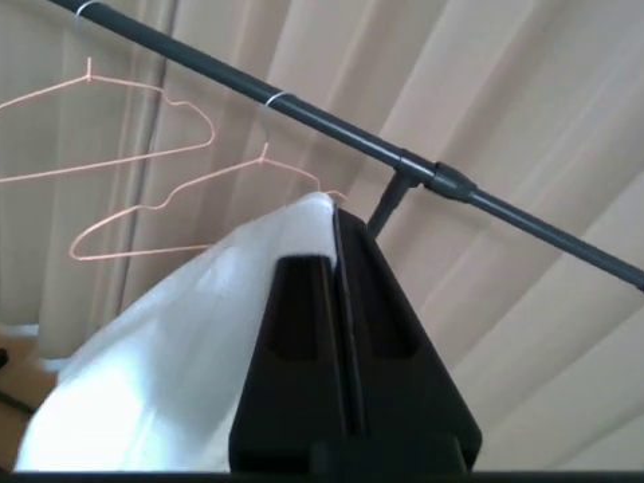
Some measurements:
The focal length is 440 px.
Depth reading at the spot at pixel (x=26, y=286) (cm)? 120.8
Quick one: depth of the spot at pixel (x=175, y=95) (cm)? 78.6
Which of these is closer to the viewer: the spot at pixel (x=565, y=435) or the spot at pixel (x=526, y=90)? spot at pixel (x=526, y=90)
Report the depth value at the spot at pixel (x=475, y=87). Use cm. 69.9
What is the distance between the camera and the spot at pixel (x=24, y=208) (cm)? 103.7
